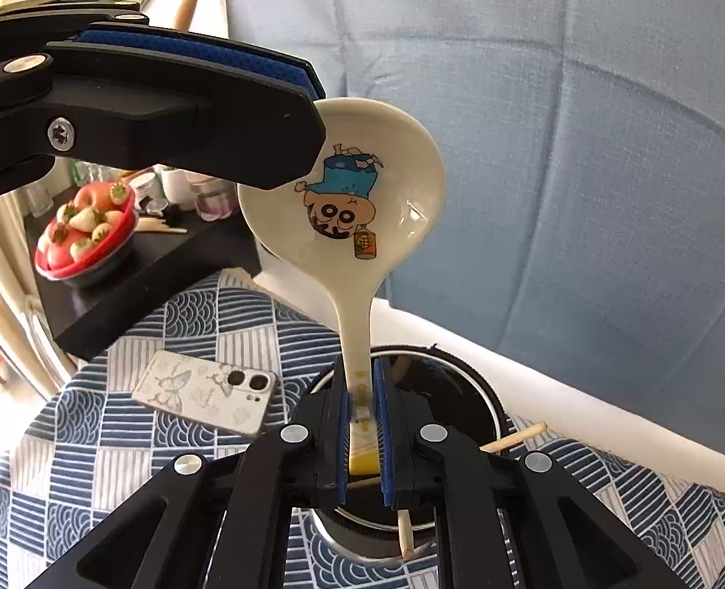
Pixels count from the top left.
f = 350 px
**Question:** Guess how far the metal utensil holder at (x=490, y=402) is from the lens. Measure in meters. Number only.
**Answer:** 0.161

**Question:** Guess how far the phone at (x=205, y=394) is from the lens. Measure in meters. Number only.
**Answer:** 0.321

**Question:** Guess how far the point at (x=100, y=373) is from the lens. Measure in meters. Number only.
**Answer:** 0.323

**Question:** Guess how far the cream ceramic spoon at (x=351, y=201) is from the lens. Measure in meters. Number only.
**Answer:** 0.094

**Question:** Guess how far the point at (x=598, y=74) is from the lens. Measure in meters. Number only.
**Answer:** 0.156

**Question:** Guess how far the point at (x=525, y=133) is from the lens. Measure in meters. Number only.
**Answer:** 0.216

